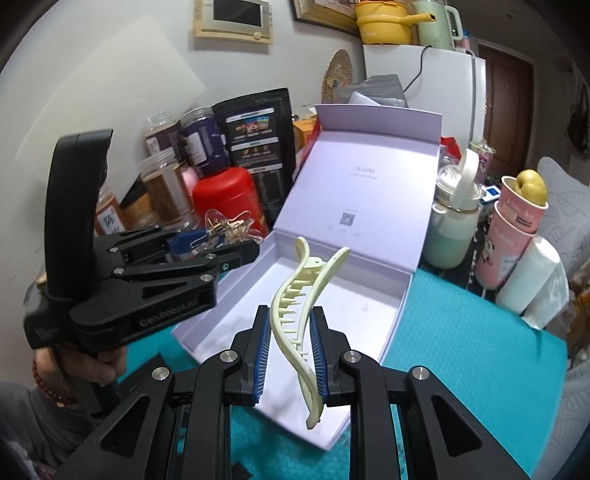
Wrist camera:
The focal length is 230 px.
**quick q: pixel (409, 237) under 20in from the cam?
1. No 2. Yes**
2. Yes

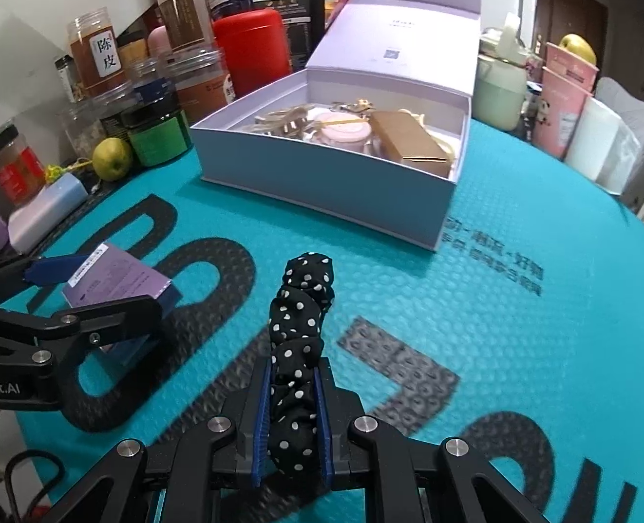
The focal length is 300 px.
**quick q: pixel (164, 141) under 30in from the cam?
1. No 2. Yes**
2. Yes

